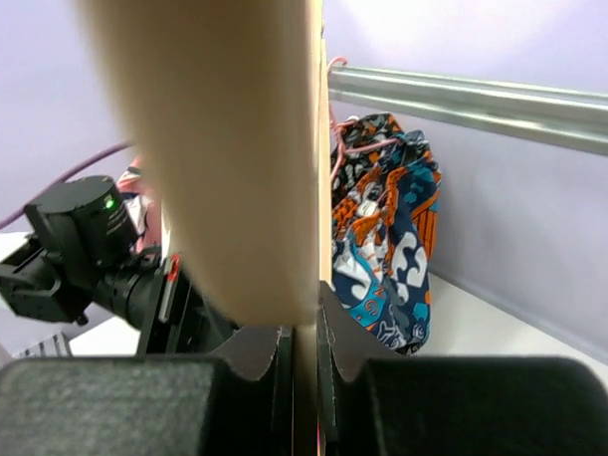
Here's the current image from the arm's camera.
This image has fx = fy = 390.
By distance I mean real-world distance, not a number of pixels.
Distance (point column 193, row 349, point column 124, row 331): 26.9 inches
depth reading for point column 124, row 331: 34.2 inches
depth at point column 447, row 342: 27.5 inches
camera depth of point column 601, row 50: 18.0 inches
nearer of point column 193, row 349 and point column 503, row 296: Point column 193, row 349
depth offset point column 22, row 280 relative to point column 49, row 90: -15.1 inches
